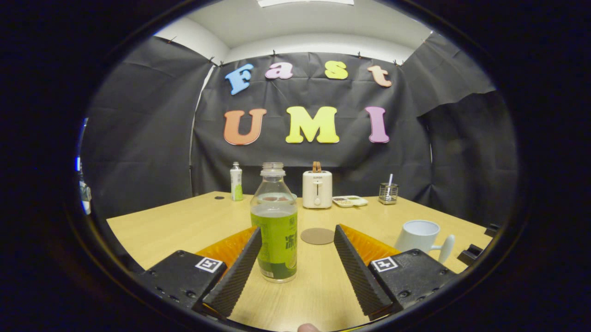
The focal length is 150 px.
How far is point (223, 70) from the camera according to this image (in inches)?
35.32

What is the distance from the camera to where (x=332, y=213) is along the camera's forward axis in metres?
0.523

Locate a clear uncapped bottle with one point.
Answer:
(275, 226)

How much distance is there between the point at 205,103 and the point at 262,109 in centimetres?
49.9

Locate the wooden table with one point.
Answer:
(175, 230)

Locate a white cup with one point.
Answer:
(419, 235)

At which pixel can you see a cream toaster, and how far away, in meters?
(317, 189), 0.595 meters

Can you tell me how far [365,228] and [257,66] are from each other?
4.690ft

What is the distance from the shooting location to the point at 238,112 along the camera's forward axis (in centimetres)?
92.1

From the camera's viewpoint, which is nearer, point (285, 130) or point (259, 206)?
point (259, 206)

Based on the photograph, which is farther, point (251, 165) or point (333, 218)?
point (251, 165)

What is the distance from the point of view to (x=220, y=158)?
892 millimetres

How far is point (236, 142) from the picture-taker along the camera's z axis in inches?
35.90

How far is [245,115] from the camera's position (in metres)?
0.923

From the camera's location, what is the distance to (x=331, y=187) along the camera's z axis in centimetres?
60.7

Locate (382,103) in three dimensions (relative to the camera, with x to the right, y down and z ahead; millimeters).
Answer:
(622, -563, 876)

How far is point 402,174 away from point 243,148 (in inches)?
43.02

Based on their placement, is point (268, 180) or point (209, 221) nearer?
point (268, 180)

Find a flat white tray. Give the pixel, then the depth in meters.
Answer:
[350, 200], 0.639 meters

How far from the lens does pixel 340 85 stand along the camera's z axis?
908 mm

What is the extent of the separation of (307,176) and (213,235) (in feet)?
1.442

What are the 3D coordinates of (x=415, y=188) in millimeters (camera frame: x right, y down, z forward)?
(812, 155, 800)

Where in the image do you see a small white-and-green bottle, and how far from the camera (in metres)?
(237, 181), 0.683 metres
